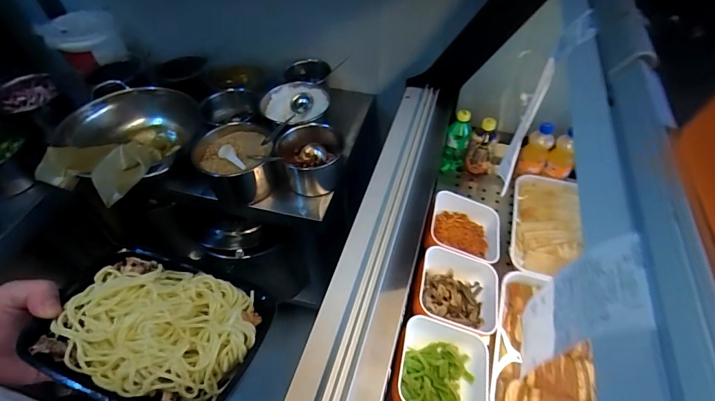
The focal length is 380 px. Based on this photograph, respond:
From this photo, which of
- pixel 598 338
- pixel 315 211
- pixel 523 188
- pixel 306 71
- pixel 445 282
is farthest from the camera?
pixel 306 71

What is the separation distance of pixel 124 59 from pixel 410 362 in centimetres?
123.8

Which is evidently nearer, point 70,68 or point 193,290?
point 193,290

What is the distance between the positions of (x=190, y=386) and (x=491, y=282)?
24.13 inches

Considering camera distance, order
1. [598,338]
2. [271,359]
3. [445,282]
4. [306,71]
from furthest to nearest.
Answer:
[271,359] → [306,71] → [445,282] → [598,338]

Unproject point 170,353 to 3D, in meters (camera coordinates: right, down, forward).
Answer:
(-0.160, 0.131, 0.326)

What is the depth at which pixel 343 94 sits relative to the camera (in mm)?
1208

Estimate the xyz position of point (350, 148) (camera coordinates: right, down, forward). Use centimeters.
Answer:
(-1.9, -13.7, 101.0)

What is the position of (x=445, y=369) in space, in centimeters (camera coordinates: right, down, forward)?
(15.7, 30.3, 68.5)

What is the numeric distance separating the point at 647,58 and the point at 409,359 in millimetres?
575

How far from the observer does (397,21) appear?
1.30 metres

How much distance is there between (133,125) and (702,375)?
3.995 feet

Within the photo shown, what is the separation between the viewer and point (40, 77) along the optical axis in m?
1.08

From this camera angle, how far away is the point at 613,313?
0.640ft

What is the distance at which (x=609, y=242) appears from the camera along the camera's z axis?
22.1cm

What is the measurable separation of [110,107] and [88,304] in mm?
844

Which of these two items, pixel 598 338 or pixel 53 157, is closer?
pixel 598 338

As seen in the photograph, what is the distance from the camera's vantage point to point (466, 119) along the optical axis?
99.2 cm

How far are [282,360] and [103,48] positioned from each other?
115.4 cm

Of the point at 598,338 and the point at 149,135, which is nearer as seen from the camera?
the point at 598,338

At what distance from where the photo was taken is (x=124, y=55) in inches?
48.48

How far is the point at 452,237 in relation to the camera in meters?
0.86

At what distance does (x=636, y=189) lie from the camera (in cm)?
22.2
